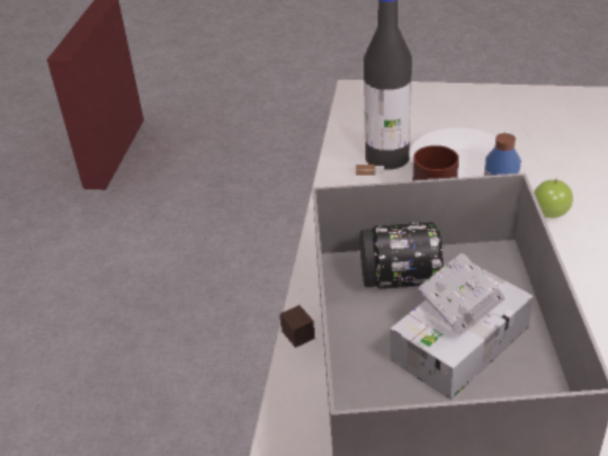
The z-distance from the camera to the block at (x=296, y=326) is 3.6 ft.
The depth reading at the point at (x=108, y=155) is 8.9 ft.
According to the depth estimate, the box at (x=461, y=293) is 3.3 ft from the camera.
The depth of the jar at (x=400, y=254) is 3.7 ft.
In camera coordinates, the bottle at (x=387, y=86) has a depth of 4.3 ft.
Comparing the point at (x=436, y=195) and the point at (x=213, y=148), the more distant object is the point at (x=213, y=148).
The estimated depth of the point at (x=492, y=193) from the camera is 3.9 ft.
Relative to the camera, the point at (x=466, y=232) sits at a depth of 4.1 ft.
